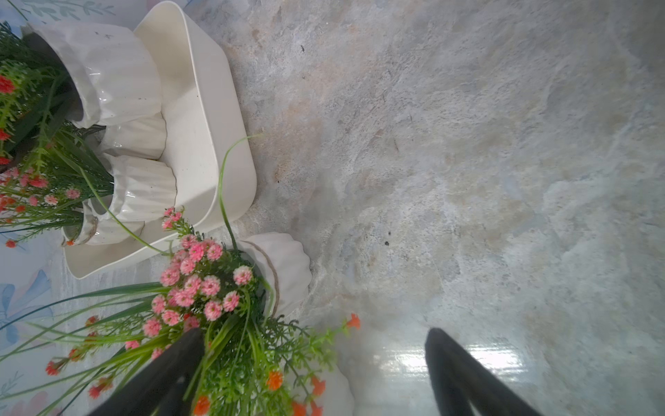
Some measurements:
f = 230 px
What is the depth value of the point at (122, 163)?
~32.2 centimetres.
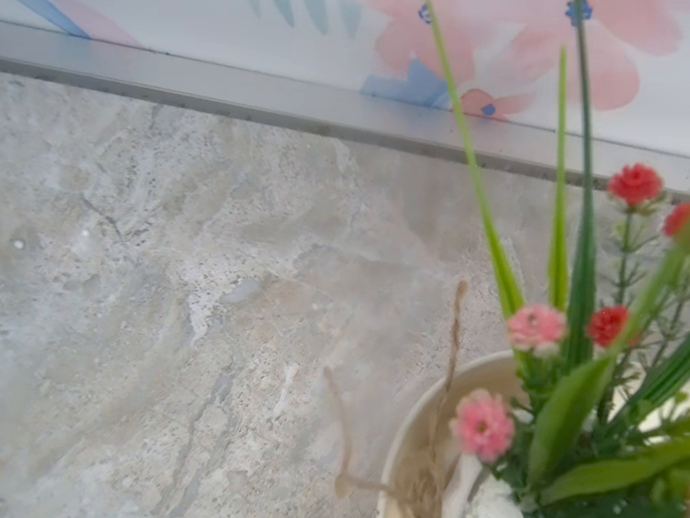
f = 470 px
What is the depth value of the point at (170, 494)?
~21.3 centimetres.
